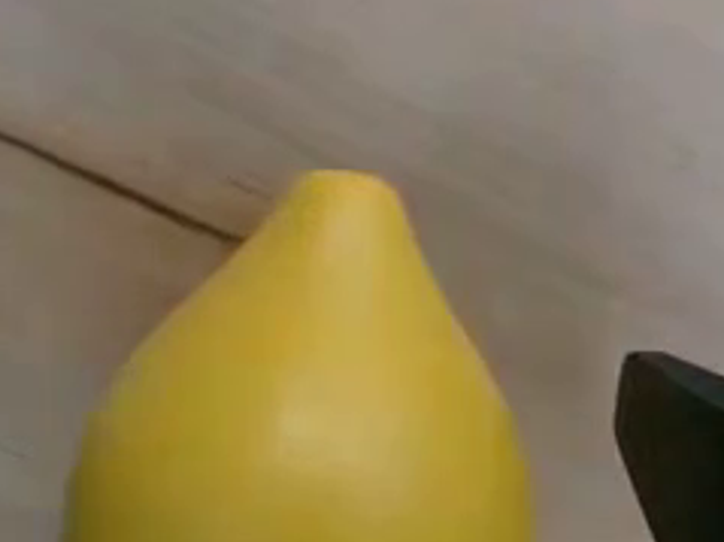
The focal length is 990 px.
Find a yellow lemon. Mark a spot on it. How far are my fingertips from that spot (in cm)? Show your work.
Where the fingertips would meet: at (317, 398), depth: about 10.9 cm
Yellow lemon: at (298, 504), depth: about 8.1 cm
Forward = object depth - fingertip depth = 8.1 - 10.9 = -2.8 cm
Right of the fingertips: about -0.4 cm
Down from the fingertips: about 0.4 cm
Total distance = sqrt(forward^2 + right^2 + down^2) = sqrt((-2.8)^2 + (-0.4)^2 + 0.4^2) = 2.9 cm
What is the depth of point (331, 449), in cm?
8.3
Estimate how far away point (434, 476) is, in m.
0.085
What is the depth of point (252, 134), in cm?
10.8
